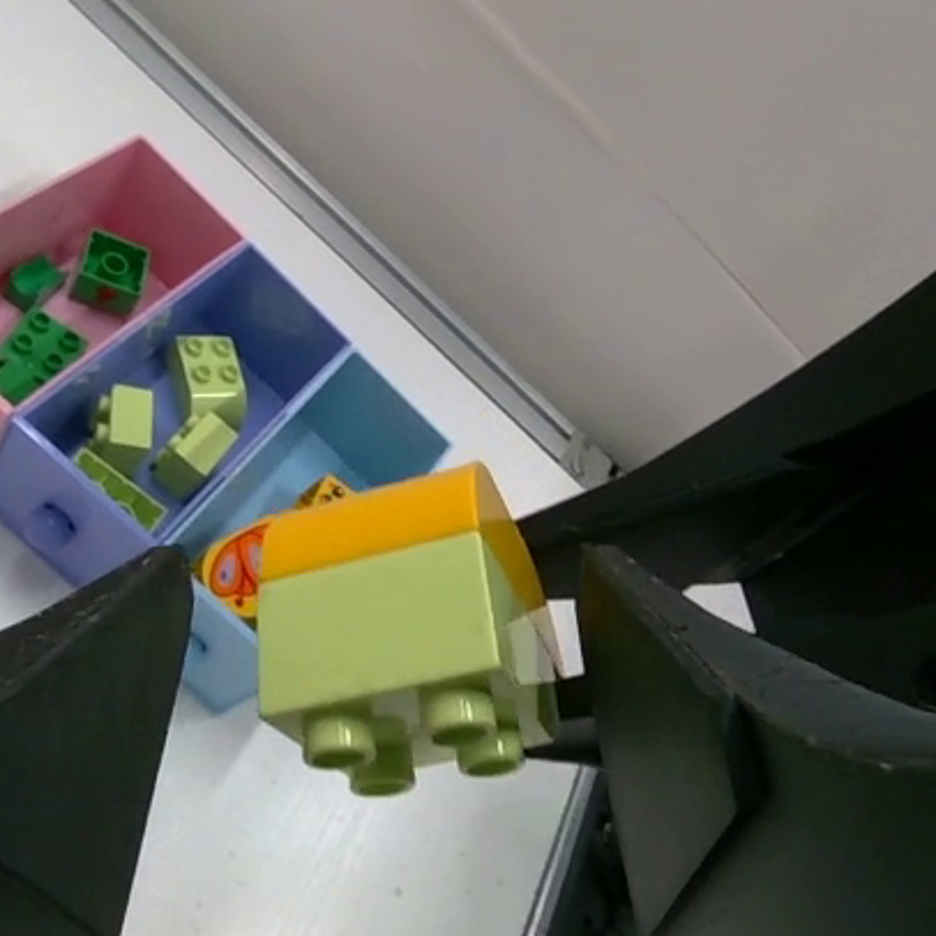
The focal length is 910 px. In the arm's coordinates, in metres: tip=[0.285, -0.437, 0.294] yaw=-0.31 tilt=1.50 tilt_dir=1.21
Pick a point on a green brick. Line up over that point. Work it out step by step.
Green brick: pixel (204, 363)
Going straight down, the gripper lands at: (377, 565)
Error right in the picture ≈ 0.039 m (measured parallel to the ground, though from here the point appears left of the landing spot)
Error up in the picture ≈ 0.236 m
Picture right, in the arm's axes = (cos(yaw), sin(yaw)) = (cos(-0.31), sin(-0.31)) = (0.952, -0.305)
Picture up, in the arm's axes = (-sin(yaw), cos(yaw)) = (0.305, 0.952)
Move = error right · picture right + error up · picture up = 0.039 · (0.952, -0.305) + 0.236 · (0.305, 0.952) = (0.109, 0.213) m
Target = tip + move = (0.285, -0.437) + (0.109, 0.213) = (0.394, -0.224) m
Distance to move = √(0.109² + 0.213²) = 0.239 m
Lined up already (within 0.02 m)? 0.239 ≥ 0.02, so no
